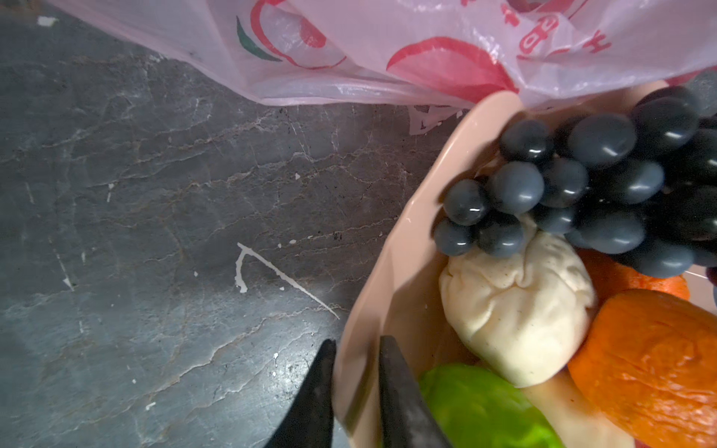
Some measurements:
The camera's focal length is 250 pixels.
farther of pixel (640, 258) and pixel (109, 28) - Pixel (109, 28)
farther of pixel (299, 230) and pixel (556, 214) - Pixel (299, 230)
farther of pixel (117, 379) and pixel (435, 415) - Pixel (117, 379)
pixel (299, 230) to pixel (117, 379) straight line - 11.2 cm
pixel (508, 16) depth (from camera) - 7.7 cm
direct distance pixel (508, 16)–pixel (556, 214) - 6.9 cm
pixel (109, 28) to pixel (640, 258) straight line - 25.2 cm
